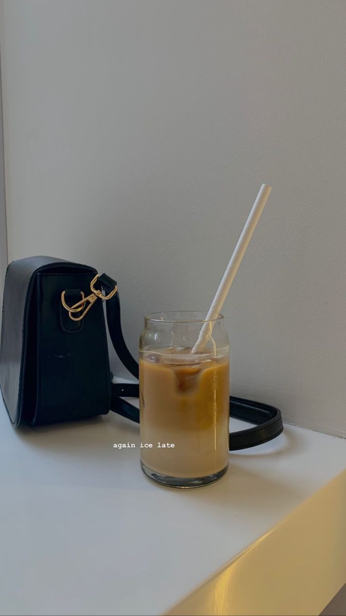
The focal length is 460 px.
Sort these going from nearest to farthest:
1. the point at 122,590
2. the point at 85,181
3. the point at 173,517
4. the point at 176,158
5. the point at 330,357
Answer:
1. the point at 122,590
2. the point at 173,517
3. the point at 330,357
4. the point at 176,158
5. the point at 85,181

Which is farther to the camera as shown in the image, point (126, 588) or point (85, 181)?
point (85, 181)

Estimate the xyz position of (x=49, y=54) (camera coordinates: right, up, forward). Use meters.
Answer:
(-0.22, 0.45, 0.82)

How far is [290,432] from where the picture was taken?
1.63ft

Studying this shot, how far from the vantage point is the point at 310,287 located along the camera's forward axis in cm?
49

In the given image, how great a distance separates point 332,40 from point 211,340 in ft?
1.04

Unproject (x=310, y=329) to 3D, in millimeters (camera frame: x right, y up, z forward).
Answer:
(147, -23, 492)

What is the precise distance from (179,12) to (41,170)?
0.40 metres

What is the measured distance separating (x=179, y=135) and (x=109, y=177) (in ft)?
0.51

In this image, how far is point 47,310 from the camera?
50 centimetres

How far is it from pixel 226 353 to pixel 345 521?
0.19 metres

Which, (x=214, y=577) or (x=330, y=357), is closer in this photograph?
(x=214, y=577)

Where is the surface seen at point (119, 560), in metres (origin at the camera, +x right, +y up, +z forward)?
(-0.03, -0.16, 0.30)

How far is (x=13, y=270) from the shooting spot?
2.04ft

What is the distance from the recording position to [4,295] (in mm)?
653

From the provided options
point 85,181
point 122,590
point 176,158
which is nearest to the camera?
point 122,590

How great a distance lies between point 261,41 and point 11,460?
51 centimetres

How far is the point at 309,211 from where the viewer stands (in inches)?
18.9

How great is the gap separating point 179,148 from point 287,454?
394 mm

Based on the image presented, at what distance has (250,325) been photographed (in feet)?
1.78

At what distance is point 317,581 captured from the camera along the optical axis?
0.37 metres

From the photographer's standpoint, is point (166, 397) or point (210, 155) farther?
point (210, 155)

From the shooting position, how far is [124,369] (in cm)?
71
